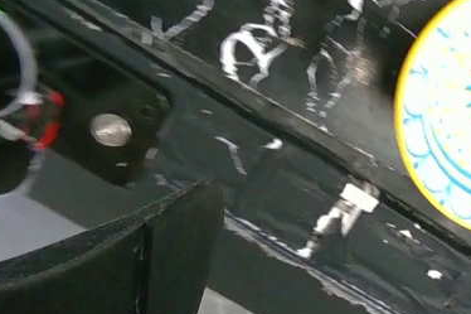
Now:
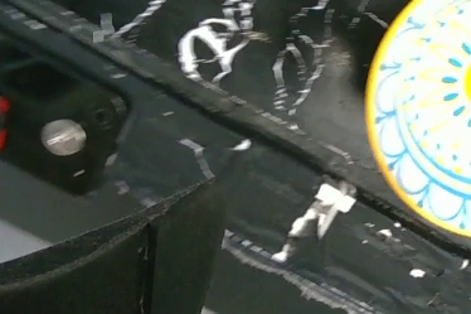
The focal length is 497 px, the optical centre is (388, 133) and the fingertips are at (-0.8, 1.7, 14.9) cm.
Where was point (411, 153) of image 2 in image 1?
[434, 154]
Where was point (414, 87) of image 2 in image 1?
[439, 94]
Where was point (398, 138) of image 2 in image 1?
[423, 139]
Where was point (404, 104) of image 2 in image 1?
[429, 109]
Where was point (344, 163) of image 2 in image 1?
[369, 165]
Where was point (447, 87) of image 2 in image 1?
[470, 95]
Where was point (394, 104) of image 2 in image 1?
[421, 107]
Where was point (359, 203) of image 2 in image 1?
[382, 204]
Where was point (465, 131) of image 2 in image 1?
out of view
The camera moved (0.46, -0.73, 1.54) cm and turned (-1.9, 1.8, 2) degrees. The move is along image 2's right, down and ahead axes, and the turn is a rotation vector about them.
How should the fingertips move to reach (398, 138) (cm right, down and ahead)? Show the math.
In image 1: (423, 139)
Lens distortion: small
With the camera's turn undone = (423, 139) rotated by (1.9, -1.8, -2) degrees = (407, 122)
Parallax in y = 122 - 138 = -16 px
Pixels from centre = 122 - 133 = -11 px
Depth = (focal length * move down - pixels from centre * move ahead) / parallax = (497 * (-0.73) - (-11) * 1.54) / (-16) = (-362.81 - (-16.94)) / (-16) = -345.87 / (-16) = 21.6 cm
Right of the camera = (x - centre x) * depth / focal length = (398 - 388) * 21.6 / 497 = 0.4 cm
Down from the camera = (y - centre y) * depth / focal length = (138 - 133) * 21.6 / 497 = 0.2 cm
Offset = (right, down, depth) - fingertips = (0.4, 0.2, 21.6) - (-0.8, 1.7, 14.9) = (1.2, -1.5, 6.7) cm
Between the fingers? no
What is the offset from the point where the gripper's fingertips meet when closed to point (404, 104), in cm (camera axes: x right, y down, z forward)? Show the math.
In image 1: (429, 109)
Lens distortion: small
With the camera's turn undone = (429, 109) rotated by (1.9, -1.8, -2) degrees = (412, 91)
Parallax in y = 91 - 104 = -13 px
Pixels from centre = 91 - 133 = -42 px
Depth = (focal length * move down - pixels from centre * move ahead) / parallax = (497 * (-0.73) - (-42) * 1.54) / (-13) = (-362.81 - (-64.68)) / (-13) = -298.13 / (-13) = 22.9 cm
Right of the camera = (x - centre x) * depth / focal length = (404 - 388) * 22.9 / 497 = 0.7 cm
Down from the camera = (y - centre y) * depth / focal length = (104 - 133) * 22.9 / 497 = -1.3 cm
Offset = (right, down, depth) - fingertips = (0.7, -1.3, 22.9) - (-0.8, 1.7, 14.9) = (1.5, -3.0, 8.0) cm
Between the fingers? no
